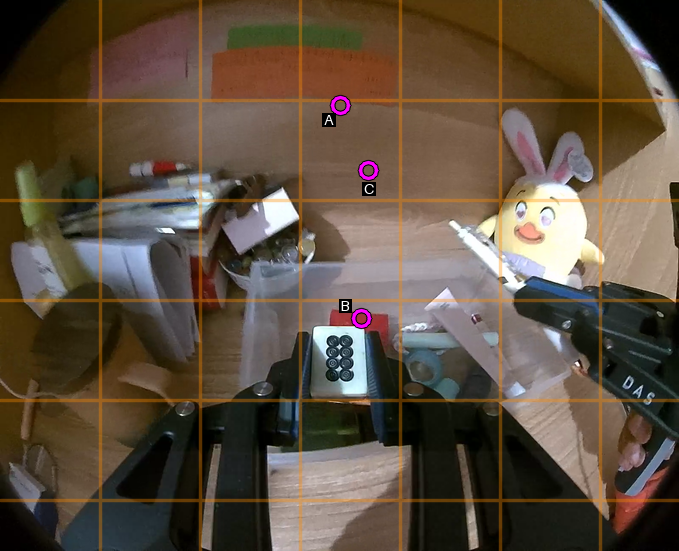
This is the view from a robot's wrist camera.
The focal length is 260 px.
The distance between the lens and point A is 248mm.
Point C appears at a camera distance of 306mm.
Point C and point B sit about 183mm from each other.
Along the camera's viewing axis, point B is 241mm out.
